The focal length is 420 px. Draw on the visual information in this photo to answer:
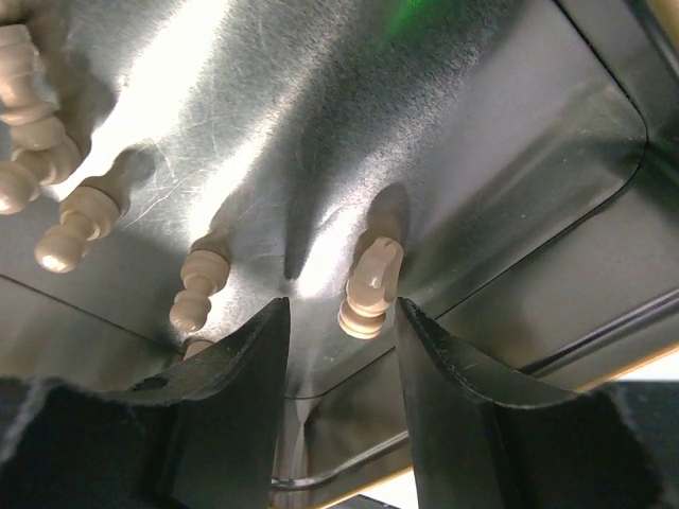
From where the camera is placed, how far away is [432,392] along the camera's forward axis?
8.2cm

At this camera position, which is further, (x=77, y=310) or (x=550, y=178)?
(x=77, y=310)

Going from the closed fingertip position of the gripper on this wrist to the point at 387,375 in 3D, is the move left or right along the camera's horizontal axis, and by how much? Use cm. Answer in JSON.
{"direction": "right", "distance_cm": 1.9}

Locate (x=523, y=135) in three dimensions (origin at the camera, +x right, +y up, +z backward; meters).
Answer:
(0.051, 0.035, -0.117)

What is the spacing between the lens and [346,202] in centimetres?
13.3

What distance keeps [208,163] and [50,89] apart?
1.70 inches

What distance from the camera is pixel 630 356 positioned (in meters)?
0.102

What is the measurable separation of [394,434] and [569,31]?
0.442 feet

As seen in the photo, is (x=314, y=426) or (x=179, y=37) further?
(x=314, y=426)

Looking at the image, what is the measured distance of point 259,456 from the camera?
94 millimetres

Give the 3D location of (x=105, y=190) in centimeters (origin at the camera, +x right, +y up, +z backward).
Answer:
(-7.5, 2.1, -13.0)

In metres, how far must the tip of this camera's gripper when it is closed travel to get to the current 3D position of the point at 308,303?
0.019

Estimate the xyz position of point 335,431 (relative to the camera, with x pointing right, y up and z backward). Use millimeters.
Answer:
(-4, -75, -179)

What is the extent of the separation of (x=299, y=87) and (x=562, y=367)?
105 millimetres

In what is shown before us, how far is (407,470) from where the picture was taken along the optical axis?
0.137 m

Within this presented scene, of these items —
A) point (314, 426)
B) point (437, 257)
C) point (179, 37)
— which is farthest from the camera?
point (314, 426)

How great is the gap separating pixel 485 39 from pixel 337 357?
134 mm

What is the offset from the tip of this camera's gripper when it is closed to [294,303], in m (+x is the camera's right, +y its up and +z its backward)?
(-0.018, -0.001, -0.013)

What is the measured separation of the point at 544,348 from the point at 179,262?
0.124 meters

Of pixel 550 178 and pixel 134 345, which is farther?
pixel 134 345

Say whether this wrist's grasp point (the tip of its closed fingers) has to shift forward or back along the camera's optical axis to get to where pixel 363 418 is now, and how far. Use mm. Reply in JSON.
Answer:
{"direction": "forward", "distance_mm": 19}

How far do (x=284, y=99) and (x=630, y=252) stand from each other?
0.104 metres

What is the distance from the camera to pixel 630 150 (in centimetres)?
11.9

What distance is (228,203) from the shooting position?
0.437 ft

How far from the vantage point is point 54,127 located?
105mm

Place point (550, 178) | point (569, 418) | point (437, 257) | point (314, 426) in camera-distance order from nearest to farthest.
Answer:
point (569, 418) < point (550, 178) < point (437, 257) < point (314, 426)

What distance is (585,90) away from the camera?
0.109 metres
